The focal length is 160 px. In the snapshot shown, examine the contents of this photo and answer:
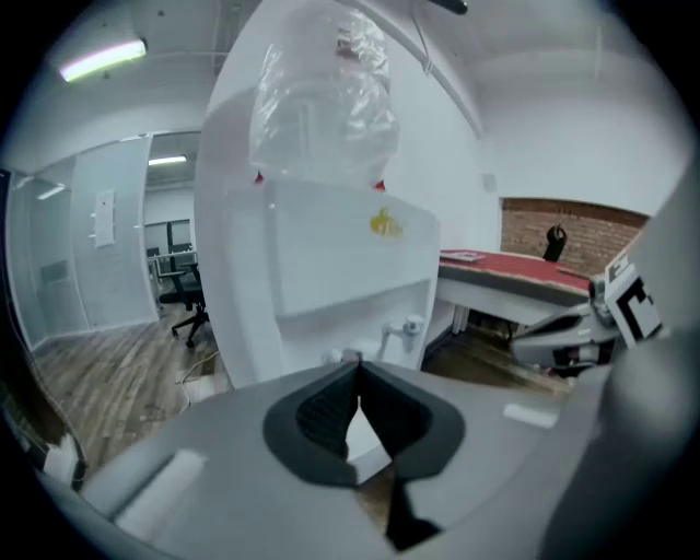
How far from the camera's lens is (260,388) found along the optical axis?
6.4 cm

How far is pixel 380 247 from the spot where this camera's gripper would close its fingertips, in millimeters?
105

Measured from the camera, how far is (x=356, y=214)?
14.1 cm

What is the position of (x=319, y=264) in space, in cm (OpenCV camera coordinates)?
(-2.6, -1.3, 13.2)

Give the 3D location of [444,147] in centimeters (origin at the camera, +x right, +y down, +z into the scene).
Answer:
(57.0, -82.0, 77.8)

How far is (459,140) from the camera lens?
2.977ft

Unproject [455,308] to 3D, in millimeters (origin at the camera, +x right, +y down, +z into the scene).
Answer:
(895, 256, 1286)

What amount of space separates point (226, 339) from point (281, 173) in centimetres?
30.8

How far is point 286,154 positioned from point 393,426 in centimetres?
28.0

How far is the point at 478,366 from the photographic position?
88.4 centimetres

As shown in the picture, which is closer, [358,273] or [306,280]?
[306,280]

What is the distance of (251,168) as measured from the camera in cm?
20.3

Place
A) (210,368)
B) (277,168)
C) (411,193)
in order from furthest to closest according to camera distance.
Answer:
1. (210,368)
2. (411,193)
3. (277,168)

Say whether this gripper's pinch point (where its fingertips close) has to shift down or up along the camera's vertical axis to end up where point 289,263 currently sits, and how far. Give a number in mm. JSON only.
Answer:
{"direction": "up", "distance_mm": 66}

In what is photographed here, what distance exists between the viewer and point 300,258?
0.12 meters

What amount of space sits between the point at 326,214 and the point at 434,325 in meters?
1.18

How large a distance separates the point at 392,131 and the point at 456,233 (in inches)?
41.11

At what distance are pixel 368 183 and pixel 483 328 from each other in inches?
70.32

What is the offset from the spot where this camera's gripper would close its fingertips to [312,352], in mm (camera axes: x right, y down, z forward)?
(-55, 33, 72)

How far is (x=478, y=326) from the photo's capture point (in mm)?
1380

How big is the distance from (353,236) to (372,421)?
0.470 ft

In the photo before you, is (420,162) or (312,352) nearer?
(312,352)

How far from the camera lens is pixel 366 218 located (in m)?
0.15

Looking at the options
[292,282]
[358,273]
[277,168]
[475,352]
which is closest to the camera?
[292,282]

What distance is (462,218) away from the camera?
103.4 centimetres

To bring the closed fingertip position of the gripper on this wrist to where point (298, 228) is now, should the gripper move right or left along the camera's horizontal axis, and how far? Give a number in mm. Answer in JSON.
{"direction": "left", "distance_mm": 48}

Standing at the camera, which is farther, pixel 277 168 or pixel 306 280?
pixel 277 168
